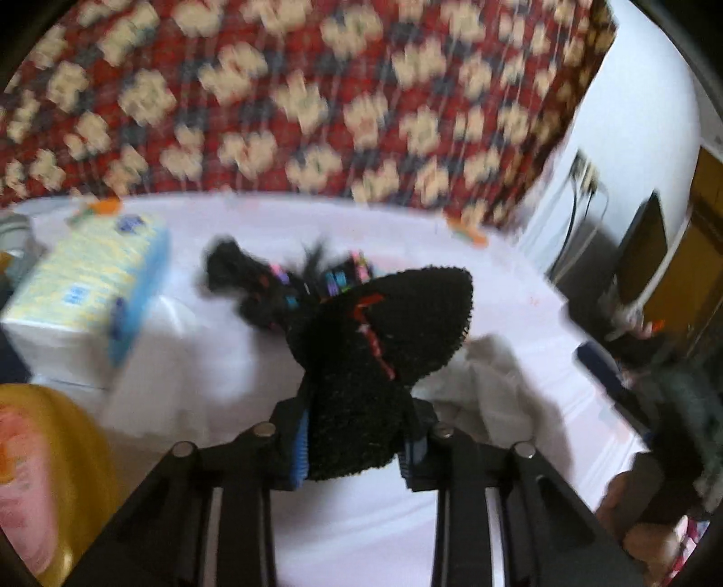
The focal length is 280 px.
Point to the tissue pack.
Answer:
(91,280)

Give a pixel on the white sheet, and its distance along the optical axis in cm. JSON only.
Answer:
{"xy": [217, 375], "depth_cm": 14.9}

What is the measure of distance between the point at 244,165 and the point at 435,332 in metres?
0.348

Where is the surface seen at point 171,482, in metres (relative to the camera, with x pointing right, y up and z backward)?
(-0.047, -0.045, -0.049)

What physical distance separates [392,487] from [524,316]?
280 mm

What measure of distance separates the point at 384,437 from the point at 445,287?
5.8 centimetres

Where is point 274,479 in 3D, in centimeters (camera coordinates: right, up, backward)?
(-2.2, -4.6, -6.3)

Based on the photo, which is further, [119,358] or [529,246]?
[529,246]

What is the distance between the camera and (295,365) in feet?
0.563

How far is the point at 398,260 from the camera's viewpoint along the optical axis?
311 millimetres

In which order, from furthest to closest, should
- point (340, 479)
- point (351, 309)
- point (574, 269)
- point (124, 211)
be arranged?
point (574, 269), point (124, 211), point (340, 479), point (351, 309)

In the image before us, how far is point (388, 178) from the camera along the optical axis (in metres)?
0.399

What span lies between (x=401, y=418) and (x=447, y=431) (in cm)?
1.6

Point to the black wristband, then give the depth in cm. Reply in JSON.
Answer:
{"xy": [379, 356], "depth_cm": 8.9}

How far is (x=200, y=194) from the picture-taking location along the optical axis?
319 mm

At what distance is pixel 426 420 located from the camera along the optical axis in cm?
8.3

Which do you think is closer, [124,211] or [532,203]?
[124,211]

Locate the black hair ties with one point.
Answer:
(270,289)

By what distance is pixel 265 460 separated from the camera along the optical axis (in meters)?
0.066

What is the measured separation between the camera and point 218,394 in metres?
0.140

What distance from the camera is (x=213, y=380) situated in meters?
0.145
